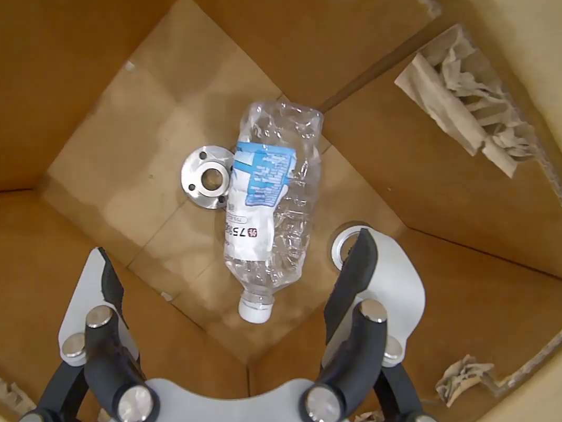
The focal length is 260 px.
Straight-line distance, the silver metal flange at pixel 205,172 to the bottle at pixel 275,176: 7.9cm.
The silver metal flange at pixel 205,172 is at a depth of 23.8cm.
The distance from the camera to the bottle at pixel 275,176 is 18.8cm.
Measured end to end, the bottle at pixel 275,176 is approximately 18.6cm.
